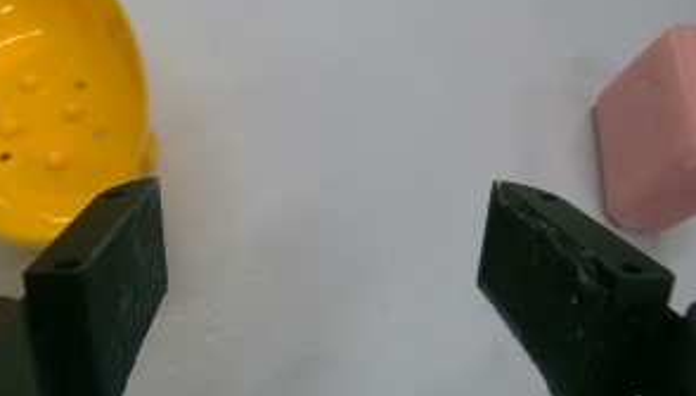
**The point at <46, 91> and the point at <159, 98>: which is further from the camera?**
point at <159, 98>

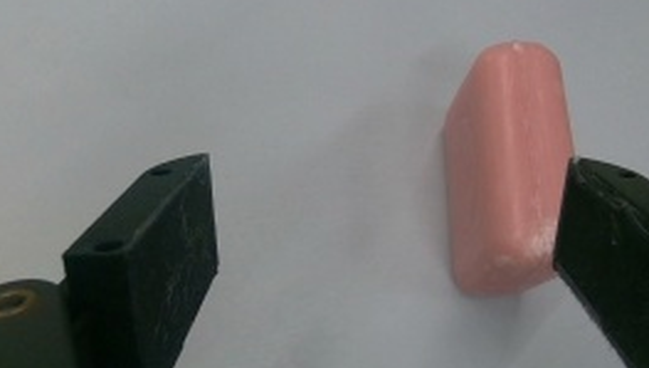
**The point at <11, 151> and the point at <494, 124>: which is further from the camera?**
point at <11, 151>

